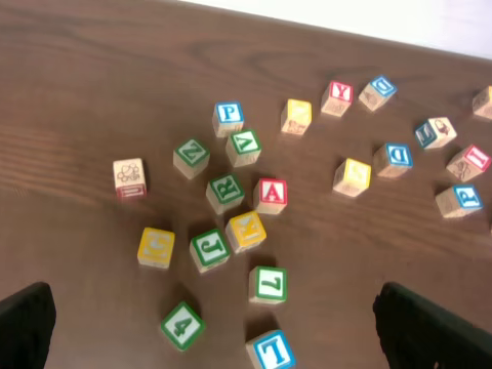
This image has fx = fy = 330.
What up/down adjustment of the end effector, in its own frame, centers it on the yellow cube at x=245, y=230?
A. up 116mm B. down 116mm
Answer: B
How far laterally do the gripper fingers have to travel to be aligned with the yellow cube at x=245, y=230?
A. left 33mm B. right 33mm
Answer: B
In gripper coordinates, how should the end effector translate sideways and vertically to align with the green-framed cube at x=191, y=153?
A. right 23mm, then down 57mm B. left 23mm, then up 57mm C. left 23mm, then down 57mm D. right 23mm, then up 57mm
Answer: C
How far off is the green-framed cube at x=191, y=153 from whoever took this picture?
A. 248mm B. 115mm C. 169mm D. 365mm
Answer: D
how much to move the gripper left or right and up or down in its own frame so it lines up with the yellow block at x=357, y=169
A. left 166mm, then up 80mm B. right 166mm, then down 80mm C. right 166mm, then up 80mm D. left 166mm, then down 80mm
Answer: B
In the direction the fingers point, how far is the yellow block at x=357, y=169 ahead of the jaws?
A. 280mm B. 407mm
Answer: A
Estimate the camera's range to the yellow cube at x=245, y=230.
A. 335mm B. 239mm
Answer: A
